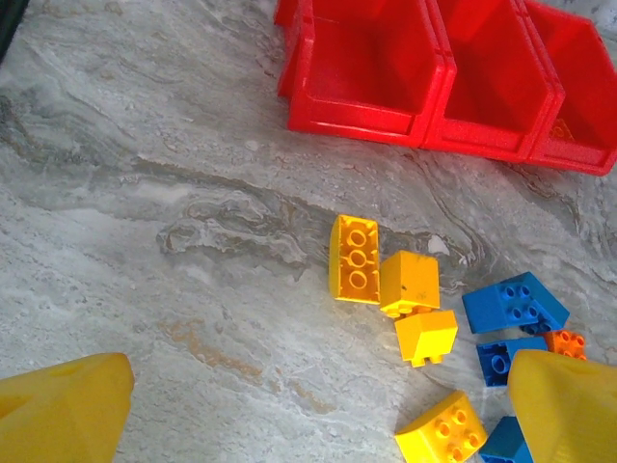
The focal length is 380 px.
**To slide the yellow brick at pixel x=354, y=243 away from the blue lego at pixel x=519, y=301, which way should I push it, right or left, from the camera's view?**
left

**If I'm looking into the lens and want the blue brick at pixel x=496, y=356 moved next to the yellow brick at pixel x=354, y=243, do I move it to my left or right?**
right

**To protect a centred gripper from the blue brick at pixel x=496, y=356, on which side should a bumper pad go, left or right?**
right

